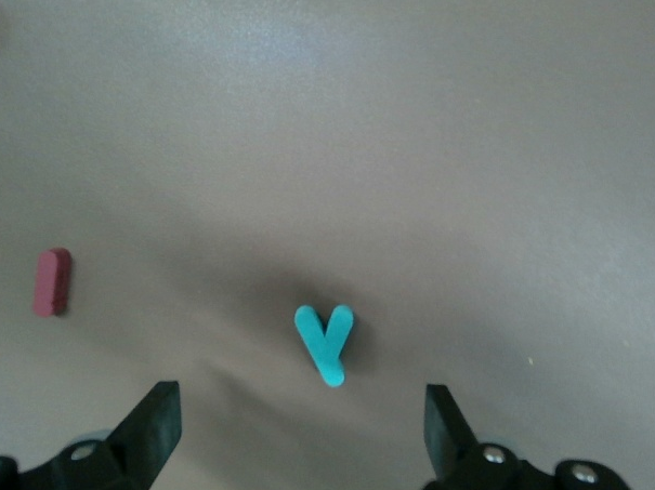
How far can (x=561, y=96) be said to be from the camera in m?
0.156

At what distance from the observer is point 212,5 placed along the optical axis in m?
0.155

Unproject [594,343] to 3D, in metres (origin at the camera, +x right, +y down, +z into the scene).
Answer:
(0.112, 0.041, 0.173)

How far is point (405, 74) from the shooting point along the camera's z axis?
6.16 inches

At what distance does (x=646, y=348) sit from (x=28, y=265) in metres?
0.261

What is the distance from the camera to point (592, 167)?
160 mm

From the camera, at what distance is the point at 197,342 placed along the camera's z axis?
179mm

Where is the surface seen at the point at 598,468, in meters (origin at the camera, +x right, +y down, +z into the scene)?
(0.062, 0.052, 0.095)

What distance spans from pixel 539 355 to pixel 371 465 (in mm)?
88

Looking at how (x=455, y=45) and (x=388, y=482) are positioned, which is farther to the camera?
(x=388, y=482)

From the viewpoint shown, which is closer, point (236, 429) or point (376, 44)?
point (376, 44)

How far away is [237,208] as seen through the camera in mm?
168

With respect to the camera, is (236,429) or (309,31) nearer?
(309,31)

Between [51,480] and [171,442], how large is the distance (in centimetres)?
4.7

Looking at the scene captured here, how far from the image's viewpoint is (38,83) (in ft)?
0.531

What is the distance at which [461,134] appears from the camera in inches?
6.29

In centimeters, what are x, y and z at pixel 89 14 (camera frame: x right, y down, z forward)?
(-9.0, -8.7, 15.7)

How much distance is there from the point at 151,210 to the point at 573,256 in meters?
0.171

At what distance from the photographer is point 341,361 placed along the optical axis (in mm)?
178

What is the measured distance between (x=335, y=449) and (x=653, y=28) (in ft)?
0.688

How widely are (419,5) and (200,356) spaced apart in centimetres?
16.4
